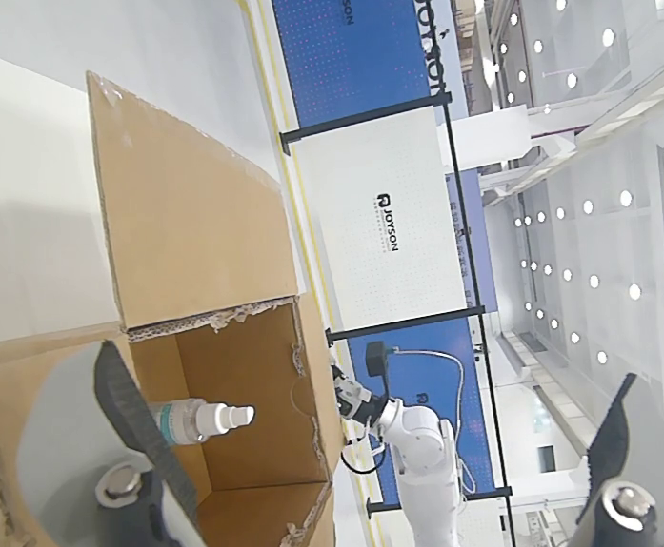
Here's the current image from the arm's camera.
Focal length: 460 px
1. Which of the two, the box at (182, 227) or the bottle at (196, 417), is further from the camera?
Comparing the box at (182, 227) with the bottle at (196, 417), the object at greater depth is the bottle.
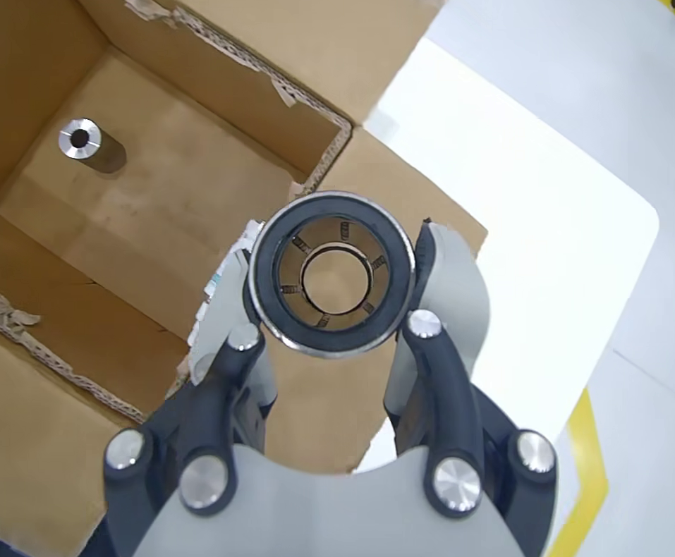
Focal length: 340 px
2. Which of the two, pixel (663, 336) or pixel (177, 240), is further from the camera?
Comparing pixel (663, 336) with pixel (177, 240), the object at greater depth is pixel (663, 336).
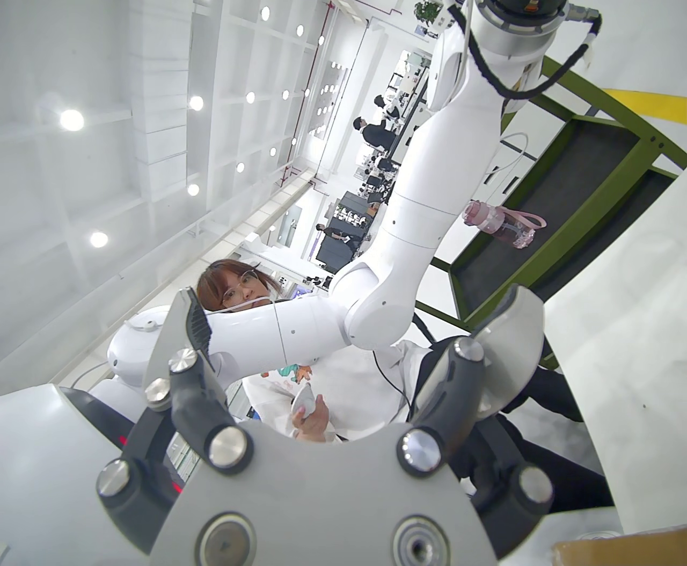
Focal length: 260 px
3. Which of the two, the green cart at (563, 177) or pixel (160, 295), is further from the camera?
Comparing the green cart at (563, 177) with pixel (160, 295), the object at greater depth is pixel (160, 295).
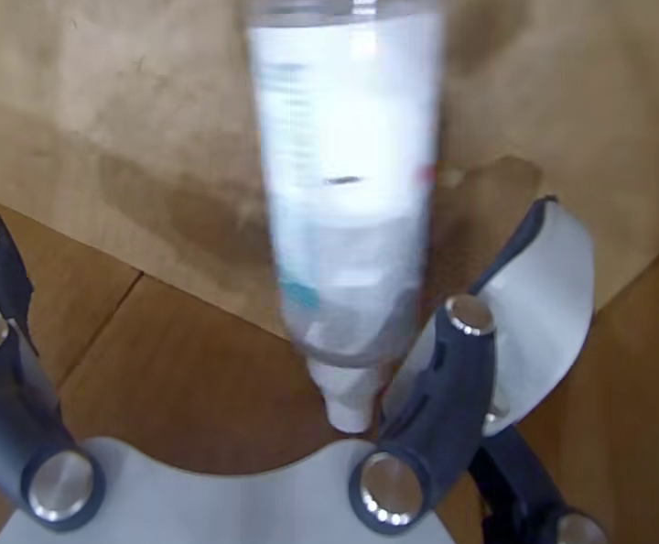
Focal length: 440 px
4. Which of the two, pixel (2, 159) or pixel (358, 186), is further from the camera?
Comparing pixel (2, 159) with pixel (358, 186), the object at greater depth is pixel (2, 159).
